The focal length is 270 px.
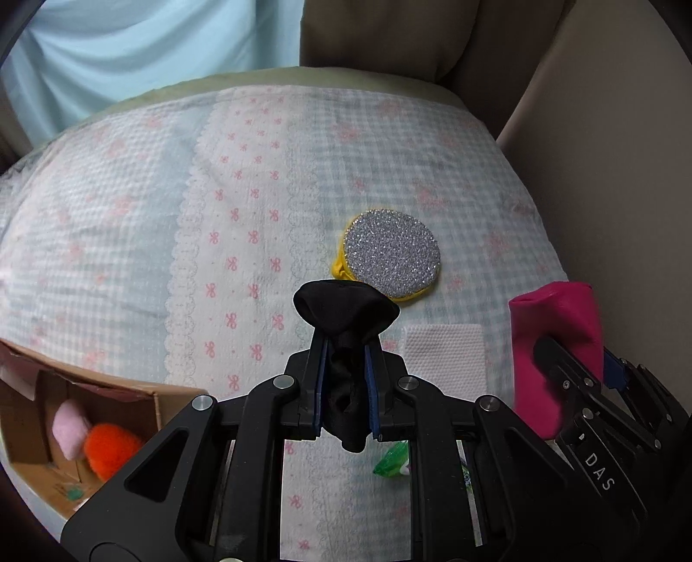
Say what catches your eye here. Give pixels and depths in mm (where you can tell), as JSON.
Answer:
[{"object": "box", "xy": [52, 411]}, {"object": "black cloth", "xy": [346, 308], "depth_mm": 102}]

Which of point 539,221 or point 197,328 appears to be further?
point 539,221

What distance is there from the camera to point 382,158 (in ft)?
1.164

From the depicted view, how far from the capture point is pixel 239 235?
280 mm

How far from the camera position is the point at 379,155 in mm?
357

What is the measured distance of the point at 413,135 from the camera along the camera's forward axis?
388 millimetres

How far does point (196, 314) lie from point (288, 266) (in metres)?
0.110

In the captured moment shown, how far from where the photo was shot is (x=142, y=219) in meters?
0.270

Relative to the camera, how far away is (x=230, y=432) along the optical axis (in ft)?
0.206

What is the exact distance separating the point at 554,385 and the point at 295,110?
0.466 meters

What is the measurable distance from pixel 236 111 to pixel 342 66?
0.311 m

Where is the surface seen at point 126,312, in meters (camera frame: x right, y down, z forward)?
(-0.249, 0.055, 0.222)

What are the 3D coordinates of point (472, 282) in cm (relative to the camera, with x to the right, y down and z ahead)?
(14.7, 2.1, 28.8)

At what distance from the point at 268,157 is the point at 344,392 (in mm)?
325

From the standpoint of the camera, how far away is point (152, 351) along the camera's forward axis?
0.704ft

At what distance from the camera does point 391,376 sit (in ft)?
0.278

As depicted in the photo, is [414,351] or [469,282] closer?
[414,351]

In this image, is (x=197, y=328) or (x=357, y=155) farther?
(x=357, y=155)
